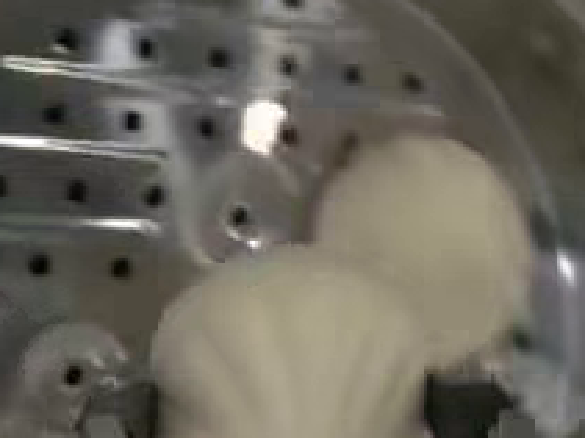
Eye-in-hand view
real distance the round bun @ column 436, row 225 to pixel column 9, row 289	13.7 centimeters
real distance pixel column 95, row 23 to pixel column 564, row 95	15.6 centimeters
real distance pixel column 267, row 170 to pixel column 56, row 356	9.1 centimeters
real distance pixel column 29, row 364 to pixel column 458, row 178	15.2 centimeters
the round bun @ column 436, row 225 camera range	30.1 centimeters
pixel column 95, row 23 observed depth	28.1 centimeters
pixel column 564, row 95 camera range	31.0 centimeters
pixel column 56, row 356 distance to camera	28.6 centimeters
